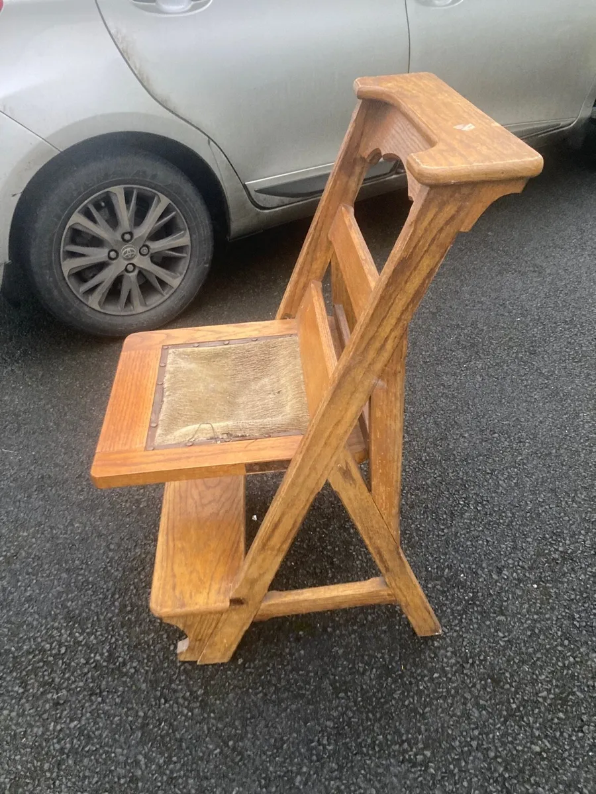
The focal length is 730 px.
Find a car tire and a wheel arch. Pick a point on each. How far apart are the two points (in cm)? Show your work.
Car tire: pixel (115, 253), depth ≈ 218.5 cm
Wheel arch: pixel (114, 146), depth ≈ 206.5 cm
Gap in the image plane ≈ 28.0 cm
Depth gap = 218.5 - 206.5 = 12.0 cm
Distance = √(gap in the image plane² + depth gap²) = √(28.0² + 12.0²) = 30.5 cm
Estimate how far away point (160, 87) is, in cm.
201.5
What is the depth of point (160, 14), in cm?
198.4
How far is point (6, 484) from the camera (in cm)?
192.4
